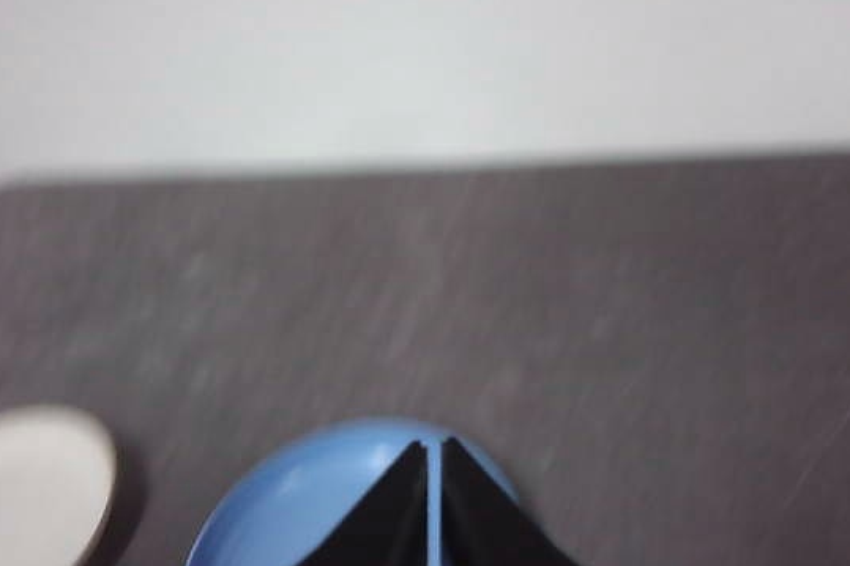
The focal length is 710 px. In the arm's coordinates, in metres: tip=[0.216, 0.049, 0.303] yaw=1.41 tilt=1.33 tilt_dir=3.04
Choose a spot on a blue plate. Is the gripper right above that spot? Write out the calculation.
Blue plate: at (283, 508)
Spot straight below the gripper: below the picture
Offset right in the picture ≈ -0.154 m
Offset up in the picture ≈ 0.209 m
Picture right, in the arm's axes = (cos(yaw), sin(yaw)) = (cos(1.41), sin(1.41)) = (0.160, 0.987)
Picture up, in the arm's axes = (-sin(yaw), cos(yaw)) = (-0.987, 0.160)
Move = offset right × picture right + offset up × picture up = -0.154 × (0.160, 0.987) + 0.209 × (-0.987, 0.160) = (-0.231, -0.119) m
New position = tip + move = (0.216, 0.049) + (-0.231, -0.119) = (-0.015, -0.070) m
Length of the move = √((-0.231)² + (-0.119)²) = 0.260 m
Lined up (within 0.02 m)? 0.260 ≥ 0.02, so no
